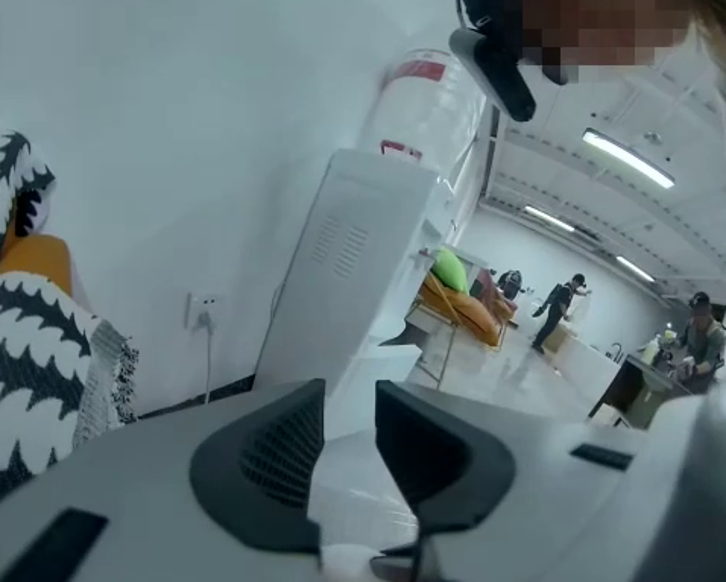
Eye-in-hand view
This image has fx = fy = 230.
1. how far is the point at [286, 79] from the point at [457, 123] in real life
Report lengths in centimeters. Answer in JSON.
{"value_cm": 43.0}
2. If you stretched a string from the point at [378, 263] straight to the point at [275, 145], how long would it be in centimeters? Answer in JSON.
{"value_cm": 32.3}
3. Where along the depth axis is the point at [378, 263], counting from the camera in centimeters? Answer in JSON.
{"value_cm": 48.5}
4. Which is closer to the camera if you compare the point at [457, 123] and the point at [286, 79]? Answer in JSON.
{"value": "point at [286, 79]"}
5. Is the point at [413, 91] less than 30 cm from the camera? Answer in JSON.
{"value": false}
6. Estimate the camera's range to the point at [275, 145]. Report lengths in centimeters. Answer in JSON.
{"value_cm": 37.8}
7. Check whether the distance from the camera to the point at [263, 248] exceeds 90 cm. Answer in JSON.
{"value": false}
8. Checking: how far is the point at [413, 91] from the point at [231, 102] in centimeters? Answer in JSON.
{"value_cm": 43.0}
